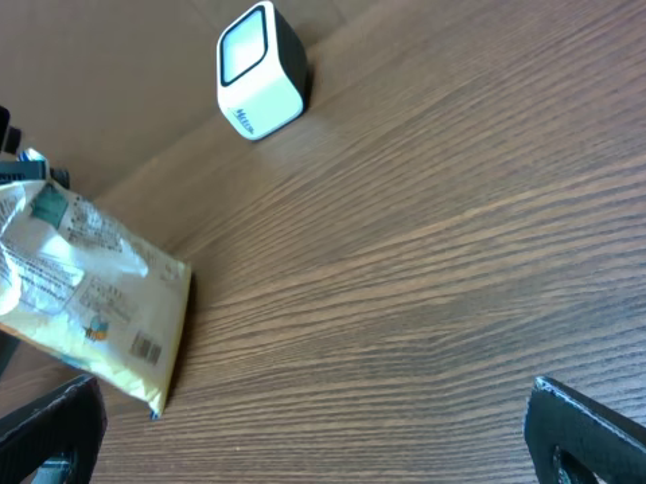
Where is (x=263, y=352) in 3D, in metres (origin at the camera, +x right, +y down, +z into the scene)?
(-0.041, 0.075, 0.295)

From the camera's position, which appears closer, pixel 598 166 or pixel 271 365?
pixel 598 166

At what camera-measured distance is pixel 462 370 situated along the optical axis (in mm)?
204

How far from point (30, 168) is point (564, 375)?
330 millimetres

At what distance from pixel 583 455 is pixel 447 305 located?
154 mm

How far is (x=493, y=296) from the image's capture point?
0.707 feet

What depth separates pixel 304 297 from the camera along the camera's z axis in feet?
0.987

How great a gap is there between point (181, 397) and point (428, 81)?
0.317 meters

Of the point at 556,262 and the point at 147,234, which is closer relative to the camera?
the point at 556,262

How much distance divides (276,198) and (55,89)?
0.526 meters

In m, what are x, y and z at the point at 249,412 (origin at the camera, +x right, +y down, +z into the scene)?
(-0.046, 0.106, 0.272)

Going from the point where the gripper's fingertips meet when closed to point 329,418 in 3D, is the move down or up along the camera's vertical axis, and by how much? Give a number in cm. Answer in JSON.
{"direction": "down", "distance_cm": 6.0}

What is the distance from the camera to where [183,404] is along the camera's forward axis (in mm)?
315

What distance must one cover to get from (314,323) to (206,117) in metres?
0.510

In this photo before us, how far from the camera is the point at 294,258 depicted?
33.4cm

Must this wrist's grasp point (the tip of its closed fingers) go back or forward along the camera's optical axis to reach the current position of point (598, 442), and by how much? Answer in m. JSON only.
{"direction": "back", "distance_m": 0.023}

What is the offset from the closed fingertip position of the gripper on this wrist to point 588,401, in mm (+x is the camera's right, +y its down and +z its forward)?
(50, -6, -16)

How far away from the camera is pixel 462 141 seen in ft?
0.961

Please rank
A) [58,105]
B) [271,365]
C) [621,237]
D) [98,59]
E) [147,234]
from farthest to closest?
[58,105] → [98,59] → [147,234] → [271,365] → [621,237]

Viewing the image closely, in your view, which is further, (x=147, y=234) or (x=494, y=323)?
(x=147, y=234)

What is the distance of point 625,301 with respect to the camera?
17.9 cm

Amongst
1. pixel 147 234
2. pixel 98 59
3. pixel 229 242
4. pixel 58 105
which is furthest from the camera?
pixel 58 105

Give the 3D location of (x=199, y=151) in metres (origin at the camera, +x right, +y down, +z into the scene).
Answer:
(-0.177, -0.130, 0.622)

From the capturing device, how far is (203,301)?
0.379 m

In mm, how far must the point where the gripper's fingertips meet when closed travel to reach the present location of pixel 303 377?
173

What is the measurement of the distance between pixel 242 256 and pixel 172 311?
7.4 centimetres

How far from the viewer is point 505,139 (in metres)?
0.270
